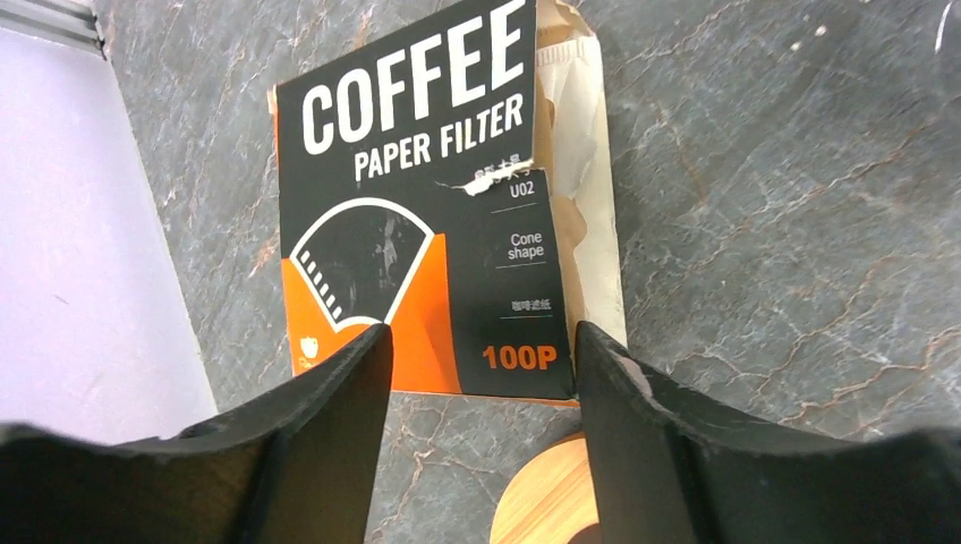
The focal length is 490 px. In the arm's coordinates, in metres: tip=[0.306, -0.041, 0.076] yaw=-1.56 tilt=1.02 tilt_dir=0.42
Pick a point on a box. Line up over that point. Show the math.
Box: at (449, 238)
Spot straight below the gripper: (481, 334)
Offset right in the image: about -0.013 m
Offset up in the image: about 0.030 m
Image right, in the arm's axes = (cos(yaw), sin(yaw)) = (cos(-1.56), sin(-1.56)) = (0.011, -1.000)
Image up, in the arm's axes = (-sin(yaw), cos(yaw)) = (1.000, 0.011)
Move = offset right * image right + offset up * image up = -0.013 * (0.011, -1.000) + 0.030 * (1.000, 0.011) = (0.030, 0.013) m
New position = tip + move = (0.306, -0.041) + (0.030, 0.013) = (0.336, -0.028) m
Length of the move = sqrt(0.030^2 + 0.013^2) = 0.033 m
Lined up before moving (within 0.02 m)? 0.033 >= 0.02, so no
